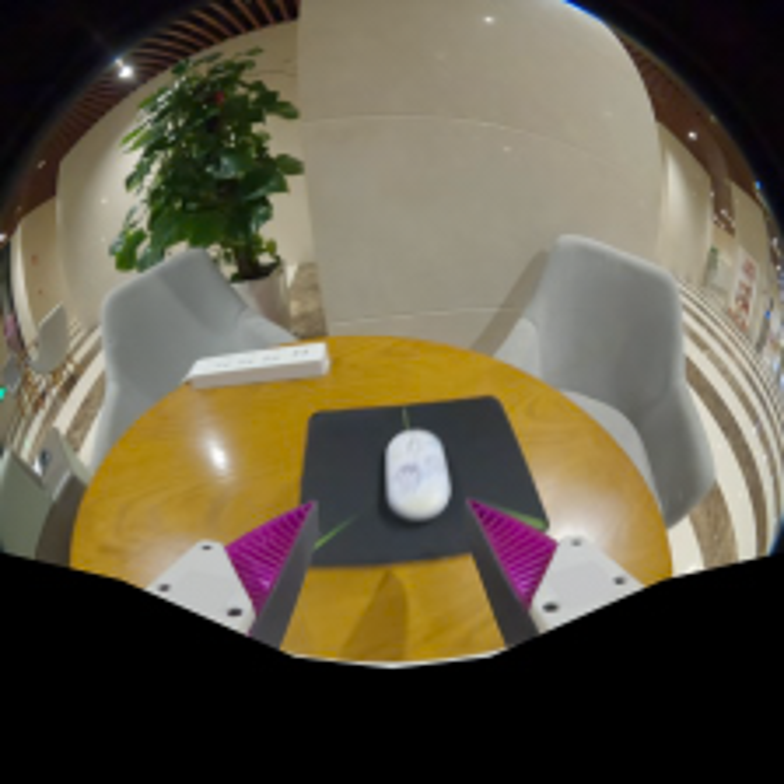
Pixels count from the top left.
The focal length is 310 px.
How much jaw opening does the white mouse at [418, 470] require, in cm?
Roughly 5.7 cm
